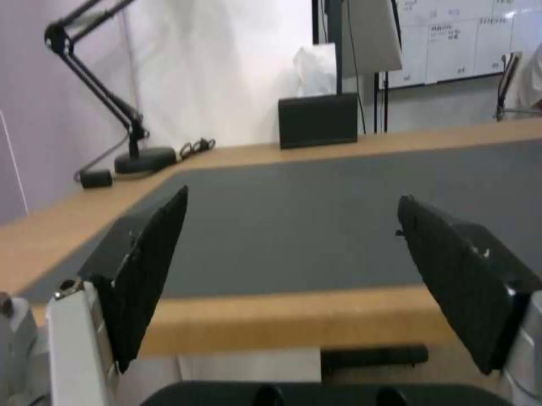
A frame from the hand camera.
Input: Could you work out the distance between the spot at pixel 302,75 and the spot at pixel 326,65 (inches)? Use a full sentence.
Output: The vector from the spot at pixel 302,75 to the spot at pixel 326,65 has a length of 2.5 inches.
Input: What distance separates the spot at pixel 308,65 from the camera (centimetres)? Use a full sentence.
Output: The spot at pixel 308,65 is at a depth of 70.3 centimetres.
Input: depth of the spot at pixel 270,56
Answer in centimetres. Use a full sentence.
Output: Seen from the camera, the spot at pixel 270,56 lies at a depth of 77.6 centimetres.
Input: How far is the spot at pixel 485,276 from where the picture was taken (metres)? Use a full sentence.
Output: The distance from the camera to the spot at pixel 485,276 is 0.078 metres.
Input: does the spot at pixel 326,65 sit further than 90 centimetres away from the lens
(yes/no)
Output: No.
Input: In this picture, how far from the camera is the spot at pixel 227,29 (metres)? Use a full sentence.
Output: From where the picture was taken, the spot at pixel 227,29 is about 0.768 metres away.
